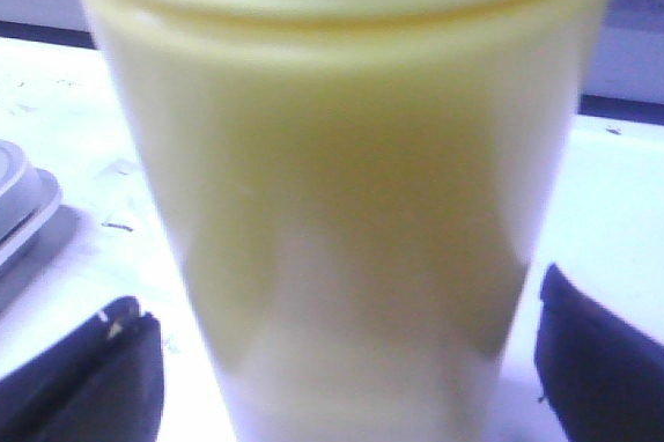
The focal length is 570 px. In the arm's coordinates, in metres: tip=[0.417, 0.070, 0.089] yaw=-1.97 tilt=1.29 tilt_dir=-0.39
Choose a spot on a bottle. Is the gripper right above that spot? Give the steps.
Bottle: at (348, 86)
Where the gripper would land: (347, 333)
Error right in the image ≈ 0.001 m
Error up in the image ≈ 0.002 m
Image right, in the arm's axes = (cos(yaw), sin(yaw)) = (cos(-1.97), sin(-1.97)) = (-0.389, -0.921)
Image up, in the arm's axes = (-sin(yaw), cos(yaw)) = (0.921, -0.389)
Move = error right × image right + error up × image up = 0.001 × (-0.389, -0.921) + 0.002 × (0.921, -0.389) = (0.001, -0.002) m
New position = tip + move = (0.417, 0.070) + (0.001, -0.002) = (0.418, 0.068) m
Length of the move = √(0.001² + (-0.002)²) = 0.002 m
Lined up (within 0.02 m)? 0.002 < 0.02, so yes
